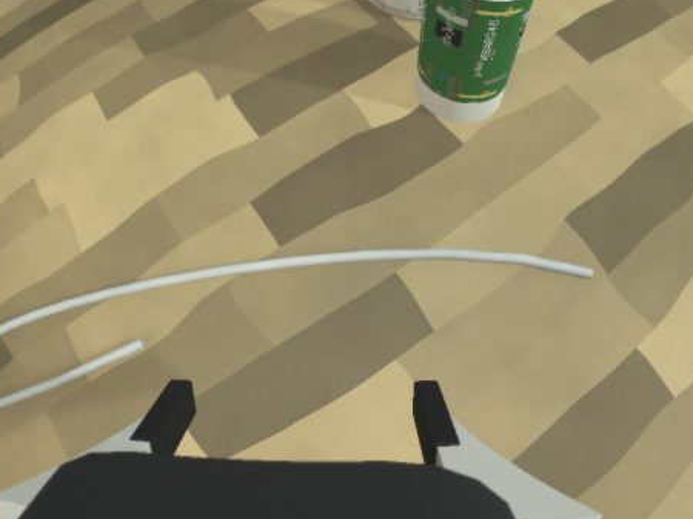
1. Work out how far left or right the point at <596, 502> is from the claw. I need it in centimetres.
11.1 right
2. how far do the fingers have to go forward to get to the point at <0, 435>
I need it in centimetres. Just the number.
3.5
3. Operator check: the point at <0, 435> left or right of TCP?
left
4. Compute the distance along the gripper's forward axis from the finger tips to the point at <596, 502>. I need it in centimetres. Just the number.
1.5
